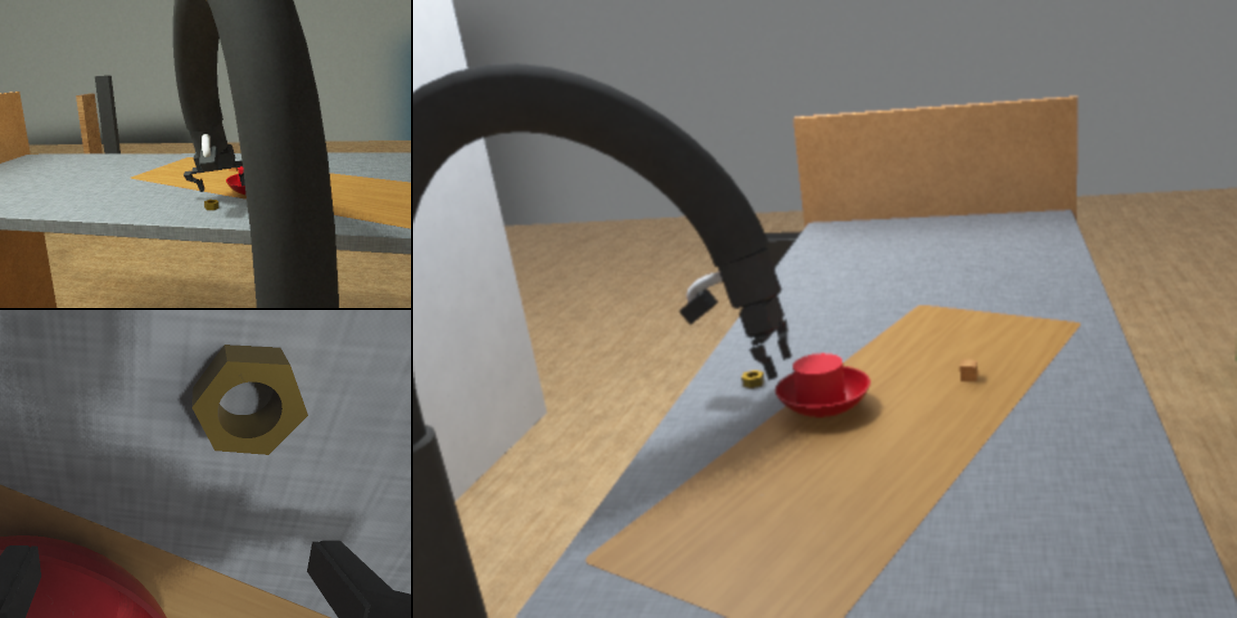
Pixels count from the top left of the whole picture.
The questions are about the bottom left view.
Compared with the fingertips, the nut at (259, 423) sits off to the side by 2.4 centimetres to the right.
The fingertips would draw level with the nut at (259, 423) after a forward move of 0.9 centimetres.
